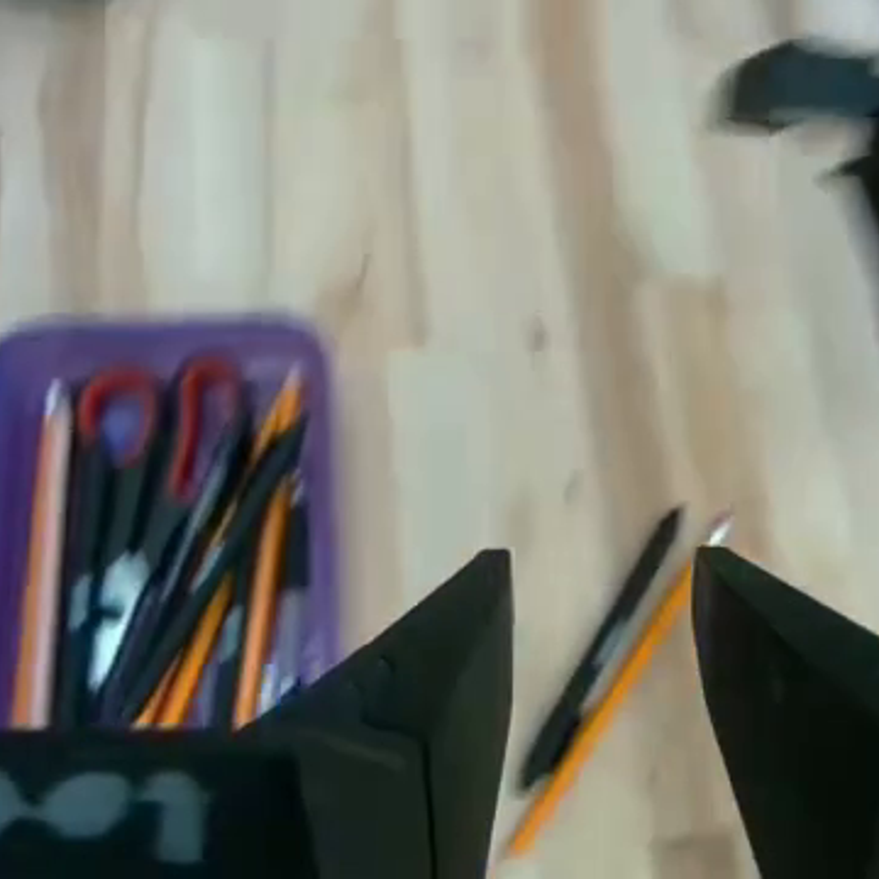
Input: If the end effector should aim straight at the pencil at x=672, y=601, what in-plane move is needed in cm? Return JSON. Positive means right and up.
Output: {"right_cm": 5.0, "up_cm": -13.4}
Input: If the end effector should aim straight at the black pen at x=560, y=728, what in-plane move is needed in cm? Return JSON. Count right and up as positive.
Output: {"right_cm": -0.2, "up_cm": -17.2}
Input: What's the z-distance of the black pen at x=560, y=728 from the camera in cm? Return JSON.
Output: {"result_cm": 33.6}
